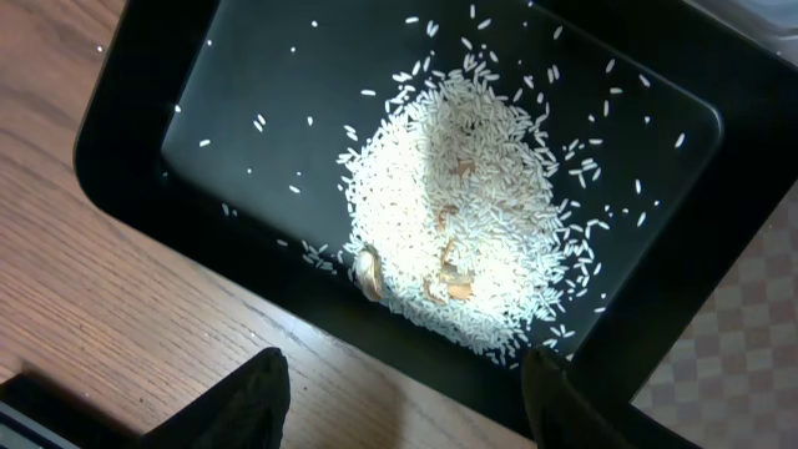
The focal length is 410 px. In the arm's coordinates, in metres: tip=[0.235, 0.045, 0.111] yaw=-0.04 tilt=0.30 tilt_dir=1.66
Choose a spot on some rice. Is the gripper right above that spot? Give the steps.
Rice: at (455, 225)
Going straight down, the gripper lands at: (409, 256)
Offset right in the picture ≈ 0.023 m
Offset up in the picture ≈ 0.017 m
Picture right, in the arm's axes = (cos(yaw), sin(yaw)) = (cos(-0.04), sin(-0.04)) = (0.999, -0.040)
Picture up, in the arm's axes = (-sin(yaw), cos(yaw)) = (0.040, 0.999)
Move = offset right × picture right + offset up × picture up = 0.023 × (0.999, -0.040) + 0.017 × (0.040, 0.999) = (0.024, 0.016) m
Target = tip + move = (0.235, 0.045) + (0.024, 0.016) = (0.259, 0.061) m
Length of the move = √(0.024² + 0.016²) = 0.029 m
Lined up (within 0.02 m)? 0.029 ≥ 0.02, so no
